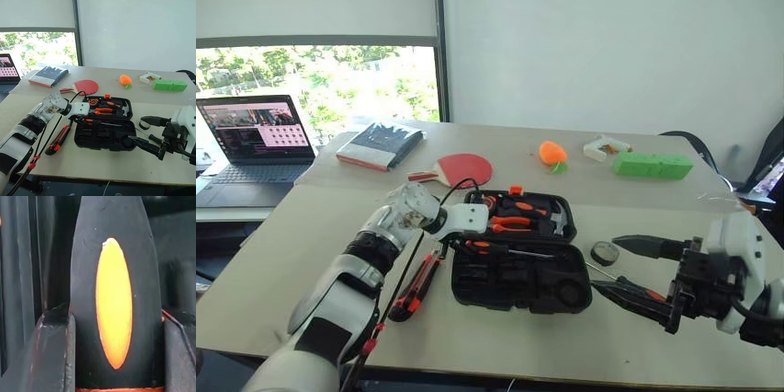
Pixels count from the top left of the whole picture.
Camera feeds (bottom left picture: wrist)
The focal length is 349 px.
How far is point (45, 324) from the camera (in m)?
0.078
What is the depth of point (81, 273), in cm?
8.3
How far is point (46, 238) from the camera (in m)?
0.107
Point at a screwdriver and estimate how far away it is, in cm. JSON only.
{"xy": [113, 262], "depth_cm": 8.1}
